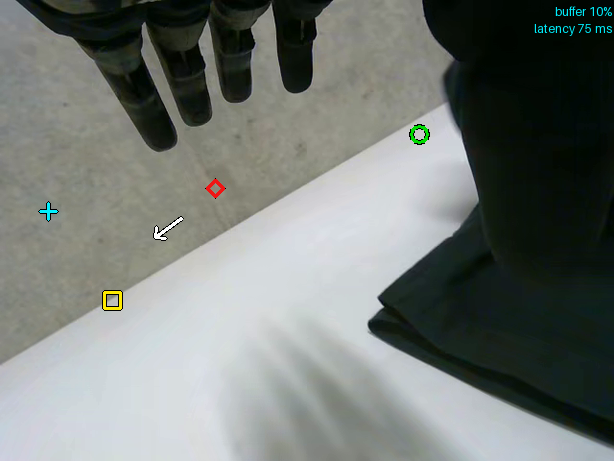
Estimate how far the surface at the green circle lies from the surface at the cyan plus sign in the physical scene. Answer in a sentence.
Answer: Measured in 3D, the distance from the surface at the cyan plus sign to the surface at the green circle is 70.6 cm.
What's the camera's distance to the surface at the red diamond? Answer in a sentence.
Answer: The surface at the red diamond is at a depth of 73.1 cm.
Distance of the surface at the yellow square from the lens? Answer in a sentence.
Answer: Measured from the camera, the surface at the yellow square is 67.1 cm away.
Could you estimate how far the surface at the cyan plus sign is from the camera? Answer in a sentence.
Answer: The distance from the camera to the surface at the cyan plus sign comes out to 61.5 cm.
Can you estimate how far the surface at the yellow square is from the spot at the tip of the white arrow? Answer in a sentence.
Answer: The spot at the tip of the white arrow and the surface at the yellow square are 13.3 cm apart.
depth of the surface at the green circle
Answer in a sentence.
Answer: Judging by eye, the surface at the green circle is 78.9 cm from the camera.
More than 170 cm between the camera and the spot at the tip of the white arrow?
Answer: no
